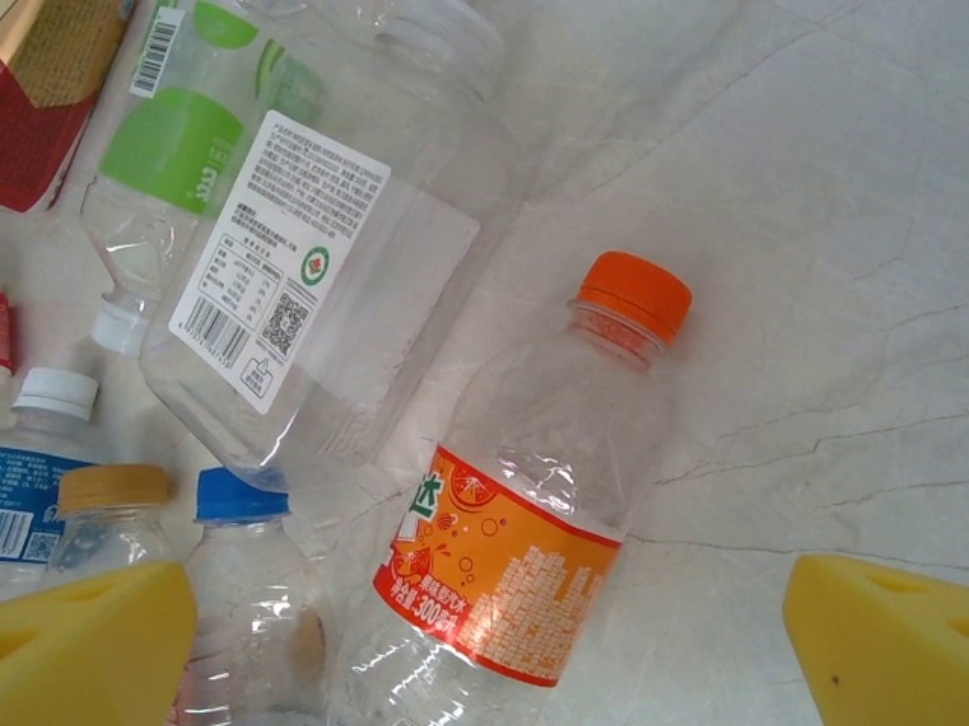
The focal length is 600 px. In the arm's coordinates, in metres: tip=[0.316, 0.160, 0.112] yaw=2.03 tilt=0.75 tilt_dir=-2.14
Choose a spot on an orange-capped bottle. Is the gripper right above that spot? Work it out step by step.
Orange-capped bottle: pixel (523, 561)
Going straight down, the gripper lands at: (591, 542)
Error right in the image: about -0.016 m
Error up in the image: about -0.005 m
Image right, in the arm's axes = (cos(yaw), sin(yaw)) = (cos(2.03), sin(2.03)) = (-0.443, 0.896)
Image up, in the arm's axes = (-sin(yaw), cos(yaw)) = (-0.896, -0.443)
Move = error right * image right + error up * image up = -0.016 * (-0.443, 0.896) + (-0.005) * (-0.896, -0.443) = (0.012, -0.012) m
New position = tip + move = (0.316, 0.160) + (0.012, -0.012) = (0.328, 0.148) m
Length of the move = sqrt(0.012^2 + (-0.012)^2) = 0.017 m
Lined up (within 0.02 m)? 0.017 < 0.02, so yes
